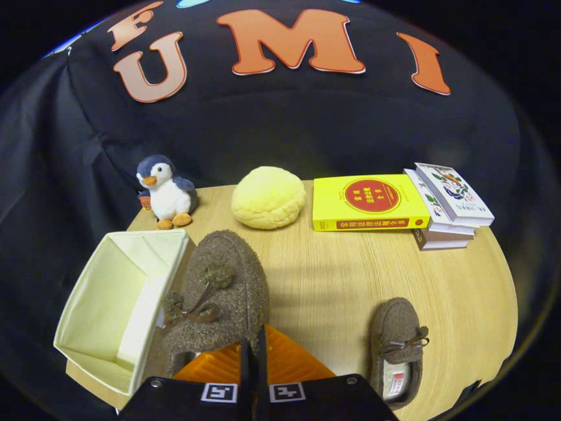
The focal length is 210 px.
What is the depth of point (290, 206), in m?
0.433
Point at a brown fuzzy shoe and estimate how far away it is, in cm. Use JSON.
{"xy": [221, 294], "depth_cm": 13.6}
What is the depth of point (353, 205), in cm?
43.4
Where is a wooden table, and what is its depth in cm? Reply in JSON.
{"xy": [339, 277], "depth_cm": 37.6}
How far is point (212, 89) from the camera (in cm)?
47.4
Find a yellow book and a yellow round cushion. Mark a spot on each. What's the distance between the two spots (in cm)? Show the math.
Yellow book: at (368, 202), depth ≈ 42.4 cm
Yellow round cushion: at (268, 196), depth ≈ 42.5 cm
Offset across the image ≈ 23.0 cm
Depth offset = 42.5 - 42.4 = 0.1 cm
Total distance = √(offset across the image² + depth offset²) = √(23.0² + 0.1²) = 23.0 cm
